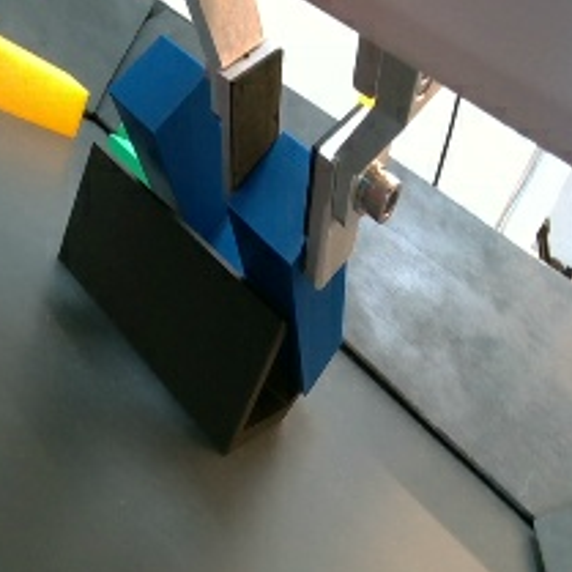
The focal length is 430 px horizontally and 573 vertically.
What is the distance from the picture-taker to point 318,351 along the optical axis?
194mm

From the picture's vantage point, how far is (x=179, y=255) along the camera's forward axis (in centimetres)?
17.9

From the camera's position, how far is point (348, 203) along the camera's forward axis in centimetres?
11.0

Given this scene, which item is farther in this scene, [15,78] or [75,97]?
[75,97]

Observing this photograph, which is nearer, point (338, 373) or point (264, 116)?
point (264, 116)

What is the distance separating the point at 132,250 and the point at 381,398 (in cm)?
23.4

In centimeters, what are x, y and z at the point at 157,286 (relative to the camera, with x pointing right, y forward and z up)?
(-5.6, 18.4, 0.0)

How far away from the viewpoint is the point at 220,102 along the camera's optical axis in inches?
5.04

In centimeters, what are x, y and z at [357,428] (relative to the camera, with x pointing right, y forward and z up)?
(4.5, 27.5, -6.8)

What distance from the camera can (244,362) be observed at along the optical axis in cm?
16.6

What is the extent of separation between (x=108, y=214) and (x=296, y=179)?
0.10m

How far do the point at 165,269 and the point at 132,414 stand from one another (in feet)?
0.16

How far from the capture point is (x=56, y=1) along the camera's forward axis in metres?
0.47

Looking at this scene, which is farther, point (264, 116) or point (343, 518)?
point (343, 518)

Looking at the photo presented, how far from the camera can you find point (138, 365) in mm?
180

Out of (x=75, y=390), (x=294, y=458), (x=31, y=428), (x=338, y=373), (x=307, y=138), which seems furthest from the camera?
(x=307, y=138)

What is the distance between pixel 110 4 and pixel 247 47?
53.0 centimetres

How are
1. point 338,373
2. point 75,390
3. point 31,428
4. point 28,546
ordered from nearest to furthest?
point 28,546, point 31,428, point 75,390, point 338,373

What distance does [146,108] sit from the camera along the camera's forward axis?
16.4cm

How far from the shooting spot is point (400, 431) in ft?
1.05

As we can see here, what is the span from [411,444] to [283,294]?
0.676ft

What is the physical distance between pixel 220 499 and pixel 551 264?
0.83 metres

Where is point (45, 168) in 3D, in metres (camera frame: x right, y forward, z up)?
(-0.173, 0.297, 0.064)
